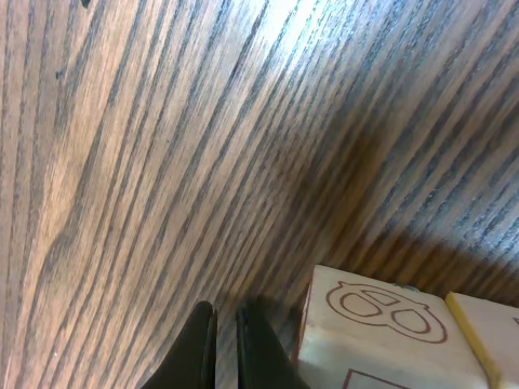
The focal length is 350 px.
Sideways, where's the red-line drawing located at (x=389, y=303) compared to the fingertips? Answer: right 0.037 m
